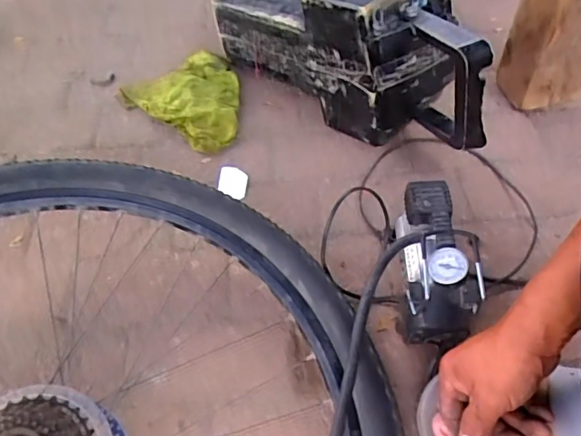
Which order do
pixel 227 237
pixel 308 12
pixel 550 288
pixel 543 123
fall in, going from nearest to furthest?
pixel 550 288, pixel 227 237, pixel 308 12, pixel 543 123

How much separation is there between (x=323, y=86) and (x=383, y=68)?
11.7cm

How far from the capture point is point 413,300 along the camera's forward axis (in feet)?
1.777

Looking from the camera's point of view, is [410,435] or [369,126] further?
[369,126]

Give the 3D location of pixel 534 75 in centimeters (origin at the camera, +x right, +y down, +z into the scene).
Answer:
(34.5, -20.1, 74.0)

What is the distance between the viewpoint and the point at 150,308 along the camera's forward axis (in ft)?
2.080

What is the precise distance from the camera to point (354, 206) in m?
0.710

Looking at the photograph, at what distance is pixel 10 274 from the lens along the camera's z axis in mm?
673

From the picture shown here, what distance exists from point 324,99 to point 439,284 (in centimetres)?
34.1

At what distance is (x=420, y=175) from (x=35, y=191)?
1.599ft

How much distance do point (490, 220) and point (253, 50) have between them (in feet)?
1.418

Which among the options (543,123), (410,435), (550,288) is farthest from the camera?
(543,123)

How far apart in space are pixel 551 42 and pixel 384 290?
40.2 cm

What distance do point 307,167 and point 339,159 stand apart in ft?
0.159

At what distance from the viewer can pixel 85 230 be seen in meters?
0.712

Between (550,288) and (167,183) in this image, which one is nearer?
(550,288)

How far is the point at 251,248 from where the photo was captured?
0.595m

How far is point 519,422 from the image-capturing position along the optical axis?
0.454 meters

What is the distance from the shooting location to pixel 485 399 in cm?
44.1

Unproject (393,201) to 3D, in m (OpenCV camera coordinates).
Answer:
(0.141, -0.023, 0.720)

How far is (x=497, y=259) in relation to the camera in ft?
2.154

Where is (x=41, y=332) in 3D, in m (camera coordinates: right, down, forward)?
(-0.299, 0.137, 0.624)

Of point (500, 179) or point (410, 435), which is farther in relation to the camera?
point (500, 179)
